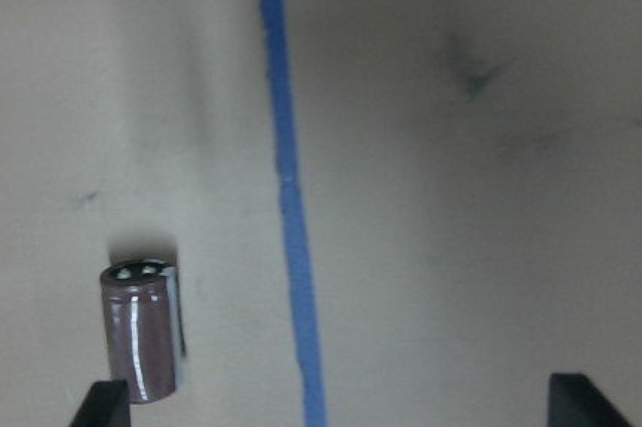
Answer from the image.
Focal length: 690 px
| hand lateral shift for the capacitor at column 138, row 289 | 6.8 cm left |
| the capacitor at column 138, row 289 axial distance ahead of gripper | 10.7 cm |
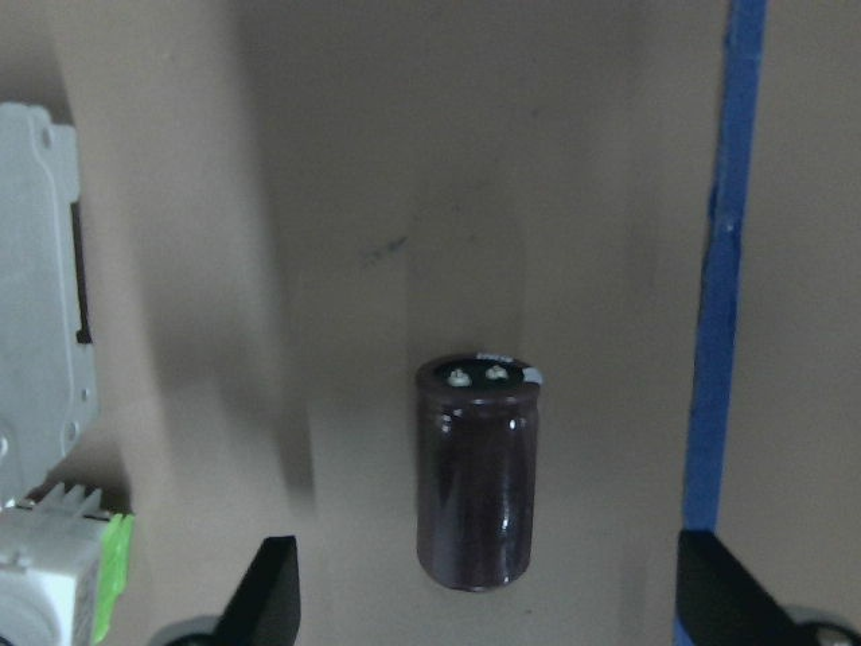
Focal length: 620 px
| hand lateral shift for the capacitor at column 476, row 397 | 0.3 cm left |
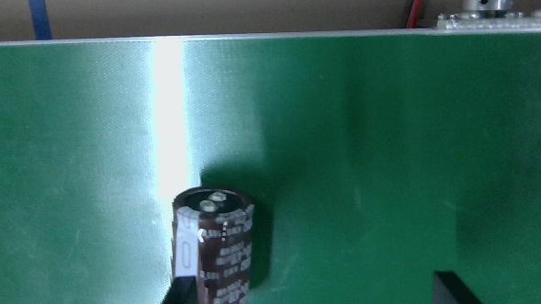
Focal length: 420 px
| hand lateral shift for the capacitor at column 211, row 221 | 3.6 cm left |
